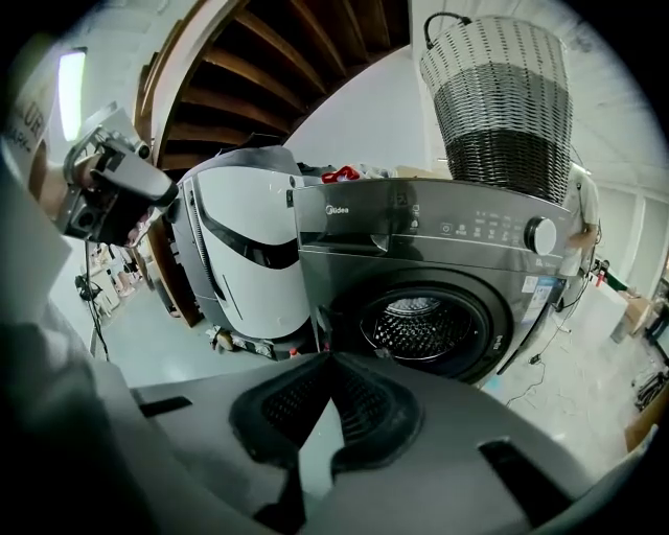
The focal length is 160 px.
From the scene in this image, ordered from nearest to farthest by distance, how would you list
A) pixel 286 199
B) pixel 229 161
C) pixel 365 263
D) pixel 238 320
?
1. pixel 365 263
2. pixel 229 161
3. pixel 286 199
4. pixel 238 320

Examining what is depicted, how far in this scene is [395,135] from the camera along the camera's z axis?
1155 mm

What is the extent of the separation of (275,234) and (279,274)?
0.16 m

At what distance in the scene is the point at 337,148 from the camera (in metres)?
1.35

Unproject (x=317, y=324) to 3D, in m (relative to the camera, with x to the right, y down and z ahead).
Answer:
(-0.050, 0.150, 0.443)

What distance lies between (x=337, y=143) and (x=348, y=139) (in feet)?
0.40

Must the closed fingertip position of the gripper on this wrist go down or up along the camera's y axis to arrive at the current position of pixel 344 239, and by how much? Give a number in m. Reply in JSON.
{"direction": "up", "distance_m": 0.116}

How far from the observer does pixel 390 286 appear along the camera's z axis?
30.0 centimetres

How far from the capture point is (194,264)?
1.997 ft

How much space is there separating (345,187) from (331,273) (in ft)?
0.57

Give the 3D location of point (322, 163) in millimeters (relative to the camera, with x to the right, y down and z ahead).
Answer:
(-125, -1148, 1460)

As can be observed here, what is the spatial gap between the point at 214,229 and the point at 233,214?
104 mm

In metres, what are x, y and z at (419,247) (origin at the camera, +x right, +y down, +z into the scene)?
(0.142, -0.043, 0.242)

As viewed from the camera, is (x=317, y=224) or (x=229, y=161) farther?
(x=229, y=161)

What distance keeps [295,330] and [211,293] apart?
1.477ft

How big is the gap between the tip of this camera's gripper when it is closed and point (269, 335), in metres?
0.70

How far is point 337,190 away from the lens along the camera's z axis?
0.26 metres

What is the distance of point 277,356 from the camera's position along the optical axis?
0.73 meters

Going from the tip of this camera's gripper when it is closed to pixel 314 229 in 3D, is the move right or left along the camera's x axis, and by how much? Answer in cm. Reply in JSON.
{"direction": "left", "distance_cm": 3.5}

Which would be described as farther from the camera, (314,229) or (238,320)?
(238,320)

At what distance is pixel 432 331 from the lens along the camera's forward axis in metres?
0.45

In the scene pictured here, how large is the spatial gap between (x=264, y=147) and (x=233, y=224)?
0.33 m

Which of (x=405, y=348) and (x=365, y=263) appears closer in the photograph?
(x=365, y=263)

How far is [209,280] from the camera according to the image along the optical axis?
23.55 inches

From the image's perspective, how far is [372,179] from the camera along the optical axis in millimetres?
232

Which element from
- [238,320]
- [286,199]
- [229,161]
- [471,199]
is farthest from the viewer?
[238,320]

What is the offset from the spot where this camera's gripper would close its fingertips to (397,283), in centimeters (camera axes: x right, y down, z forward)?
(12.9, -3.2, 18.4)
